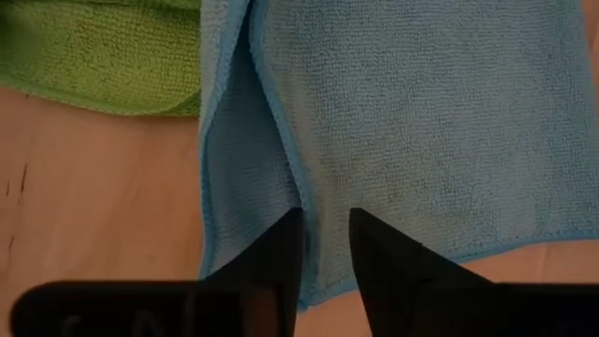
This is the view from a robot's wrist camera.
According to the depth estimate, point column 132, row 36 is 10.8 centimetres from the camera.
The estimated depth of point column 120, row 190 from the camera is 11.5 centimetres.
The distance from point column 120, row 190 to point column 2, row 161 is 4.0 centimetres.
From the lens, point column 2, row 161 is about 10.7 centimetres away.
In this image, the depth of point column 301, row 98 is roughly 12.3 centimetres.
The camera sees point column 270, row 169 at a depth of 12.1 centimetres.
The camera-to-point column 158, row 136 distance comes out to 11.8 centimetres.
